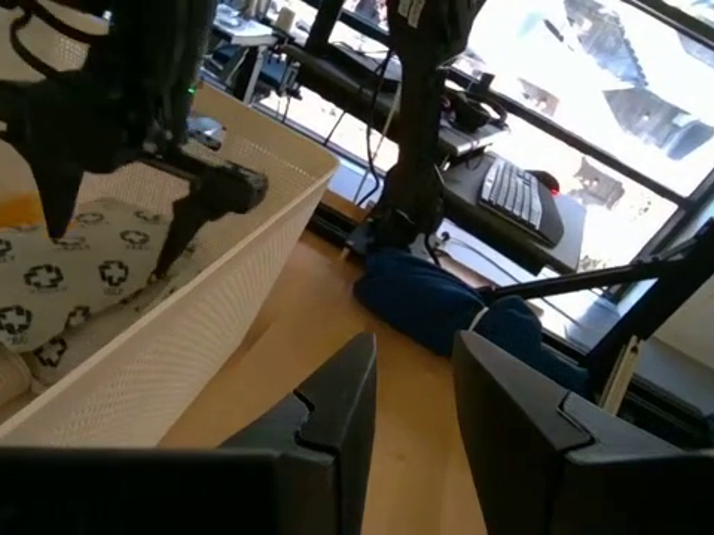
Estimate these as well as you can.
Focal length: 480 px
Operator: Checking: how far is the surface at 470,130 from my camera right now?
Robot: 112.5 cm
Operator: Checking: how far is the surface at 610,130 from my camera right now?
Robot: 302.0 cm
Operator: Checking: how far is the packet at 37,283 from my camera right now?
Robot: 34.6 cm
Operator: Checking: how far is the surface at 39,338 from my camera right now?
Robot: 32.6 cm
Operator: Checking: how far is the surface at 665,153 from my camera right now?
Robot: 297.3 cm
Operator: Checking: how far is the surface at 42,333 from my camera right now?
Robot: 32.7 cm
